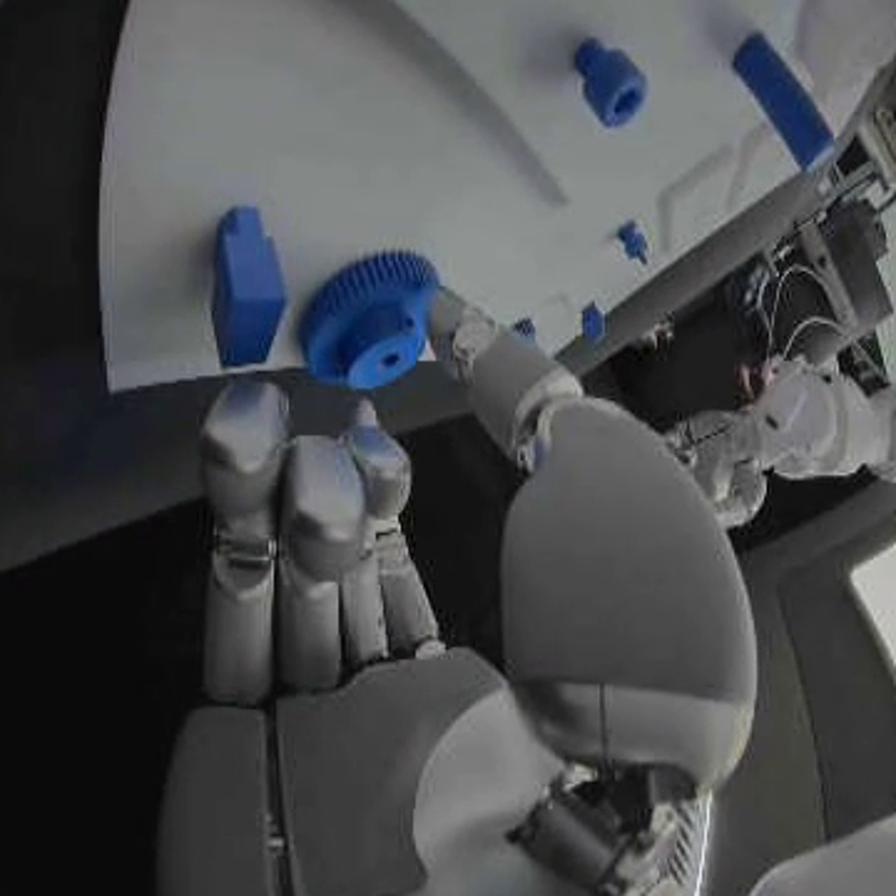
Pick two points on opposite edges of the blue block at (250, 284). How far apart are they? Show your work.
True size ≈ 3.1 cm
Endpoints: (250, 207), (250, 364)
Size in the image = 364 - 207 = 157 px
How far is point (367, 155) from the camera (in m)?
0.07
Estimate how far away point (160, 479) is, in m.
0.15
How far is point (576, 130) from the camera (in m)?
0.08
